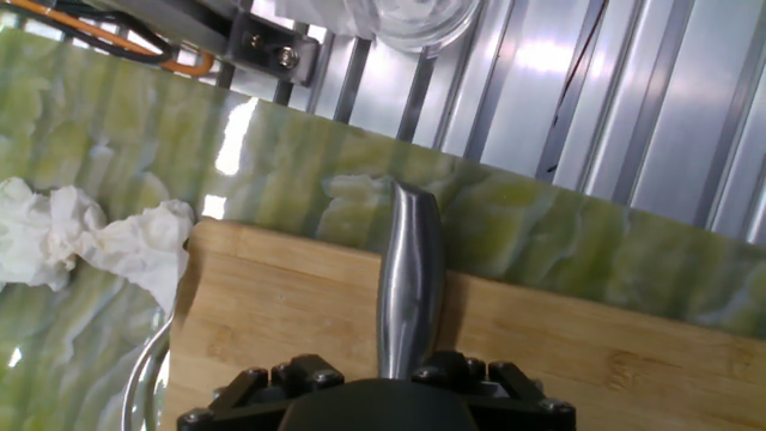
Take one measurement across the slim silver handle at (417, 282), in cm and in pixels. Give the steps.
Real span: about 3.1 cm
Endpoints: (379, 279), (442, 284)
Span in the image = sqrt((442 - 379)^2 + (284 - 279)^2) = 63 px
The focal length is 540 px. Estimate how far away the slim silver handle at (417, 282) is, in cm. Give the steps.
Depth = focal length * real span / span in the image = 540 * 3.1 / 63 = 26.6 cm
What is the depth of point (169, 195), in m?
0.341
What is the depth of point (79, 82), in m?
0.357
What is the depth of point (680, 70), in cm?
27.6
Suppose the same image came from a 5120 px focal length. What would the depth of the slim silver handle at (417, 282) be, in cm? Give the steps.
Depth = focal length * real span / span in the image = 5120 * 3.1 / 63 = 251.9 cm
